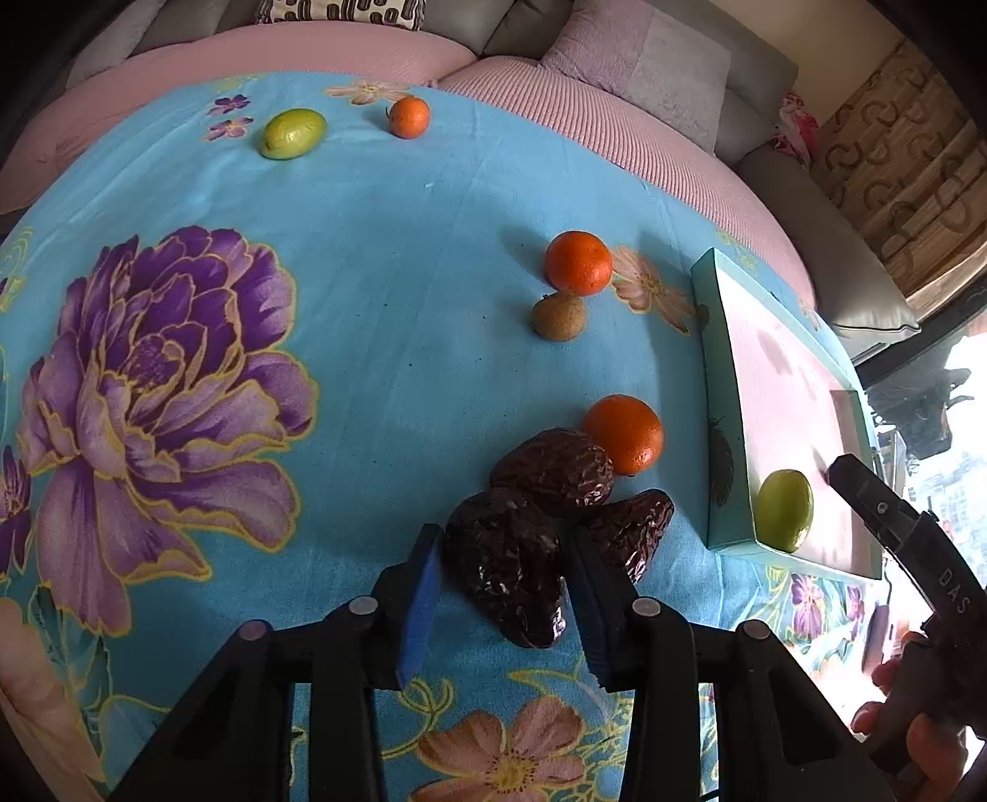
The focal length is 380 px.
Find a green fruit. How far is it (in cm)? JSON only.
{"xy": [783, 505], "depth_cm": 16.9}
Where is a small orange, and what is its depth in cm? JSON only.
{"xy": [625, 427], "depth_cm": 14.9}
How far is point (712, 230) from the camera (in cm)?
34.4
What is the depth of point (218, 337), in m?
0.121
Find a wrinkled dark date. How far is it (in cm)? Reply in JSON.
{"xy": [560, 466], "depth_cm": 13.2}
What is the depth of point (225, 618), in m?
0.089
